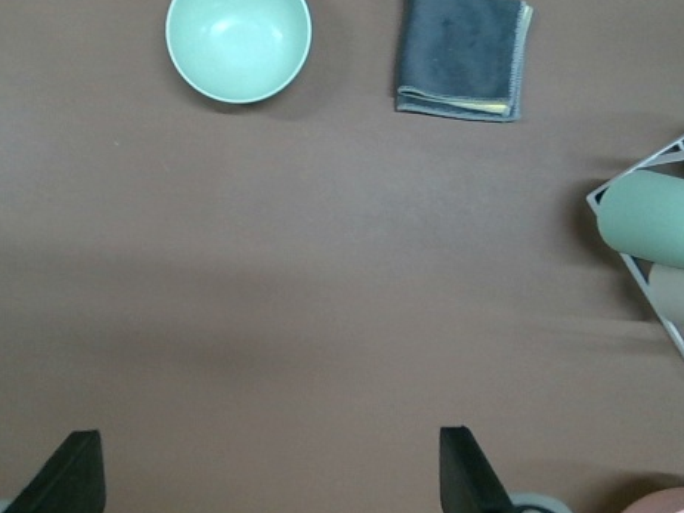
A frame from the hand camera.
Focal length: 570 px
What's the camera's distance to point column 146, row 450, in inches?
23.1 inches.
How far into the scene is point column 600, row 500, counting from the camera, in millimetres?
606 millimetres.
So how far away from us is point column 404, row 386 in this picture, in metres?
0.593 metres.
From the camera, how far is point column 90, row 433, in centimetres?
14.3 centimetres.
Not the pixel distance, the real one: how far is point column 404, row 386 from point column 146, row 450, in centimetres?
27.2 centimetres.
